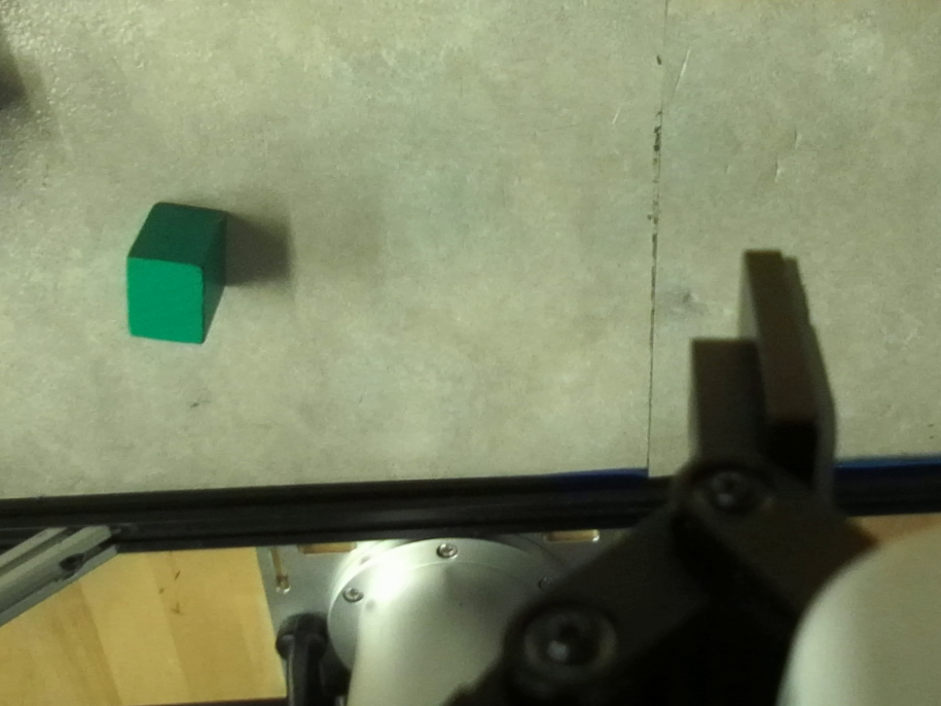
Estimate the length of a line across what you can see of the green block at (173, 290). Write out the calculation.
Actual size ~ 5.2 cm
Endpoints: (168, 339), (182, 206)
Size in pixels = sqrt((182 - 168)**2 + (339 - 206)**2) = 134 px
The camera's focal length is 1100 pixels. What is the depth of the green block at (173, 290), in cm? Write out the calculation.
Depth = focal length * actual size / size in pixels = 1100 * 5.2 / 134 = 42.7 cm
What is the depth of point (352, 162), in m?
0.431
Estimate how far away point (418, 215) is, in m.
0.446
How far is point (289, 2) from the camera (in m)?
0.395
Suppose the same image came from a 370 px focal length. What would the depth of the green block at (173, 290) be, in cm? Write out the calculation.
Depth = focal length * actual size / size in pixels = 370 * 5.2 / 134 = 14.4 cm
